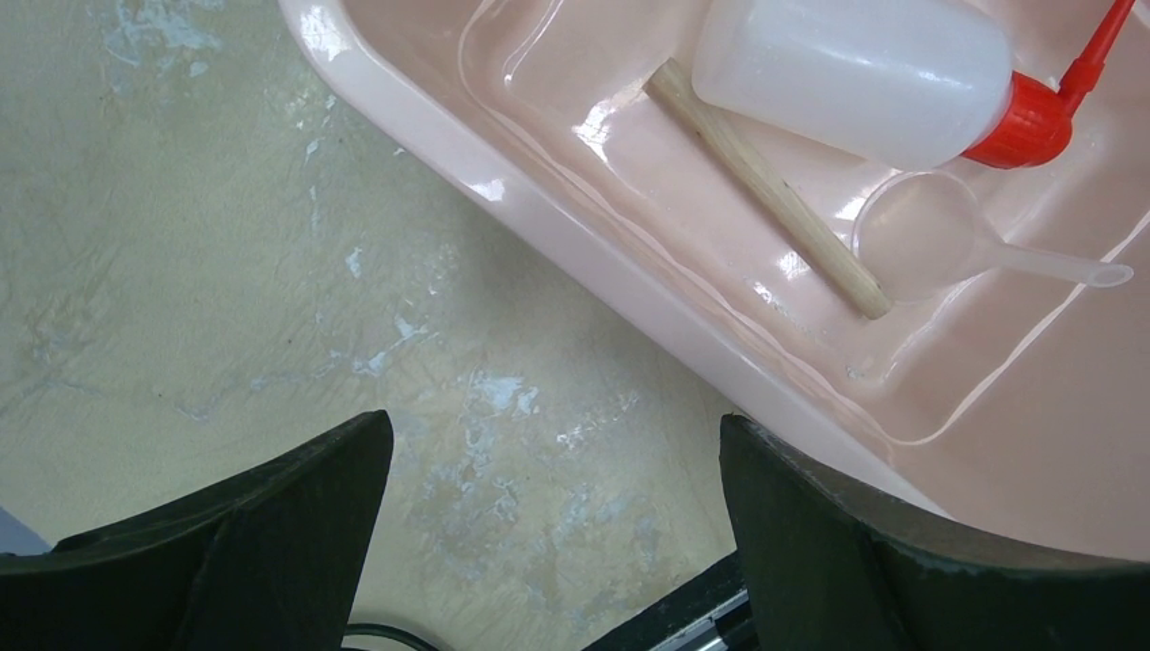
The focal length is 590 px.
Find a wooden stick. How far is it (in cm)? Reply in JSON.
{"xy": [700, 118], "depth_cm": 24.6}
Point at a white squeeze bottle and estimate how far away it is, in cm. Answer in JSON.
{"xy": [880, 75], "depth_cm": 20.5}
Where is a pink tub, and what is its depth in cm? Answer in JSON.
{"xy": [971, 399], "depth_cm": 25.8}
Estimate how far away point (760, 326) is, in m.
0.28
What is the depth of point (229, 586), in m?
0.08
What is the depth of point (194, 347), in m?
0.27
